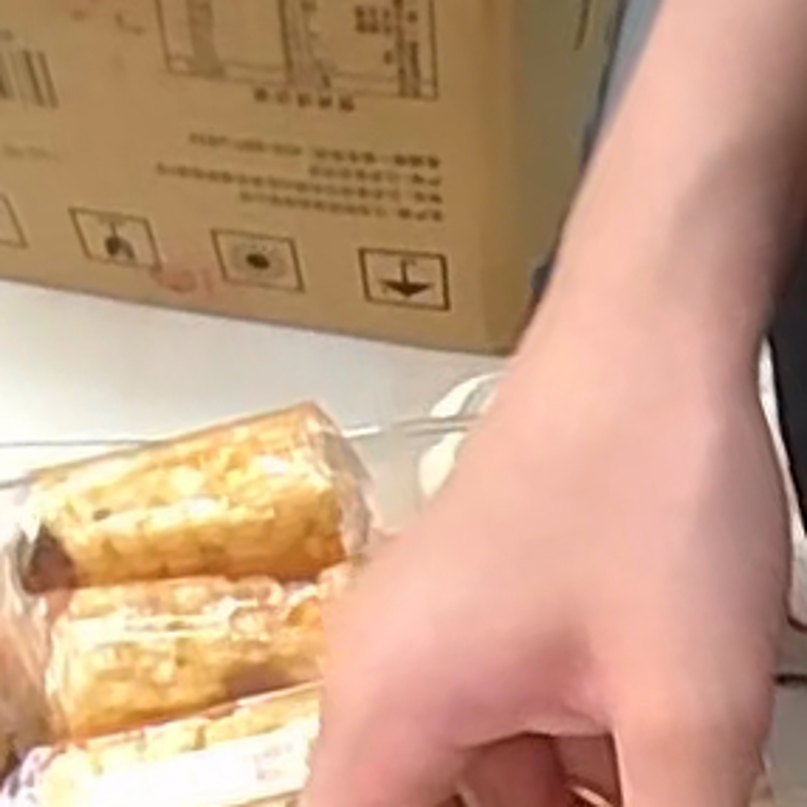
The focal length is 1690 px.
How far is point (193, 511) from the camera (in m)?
0.395
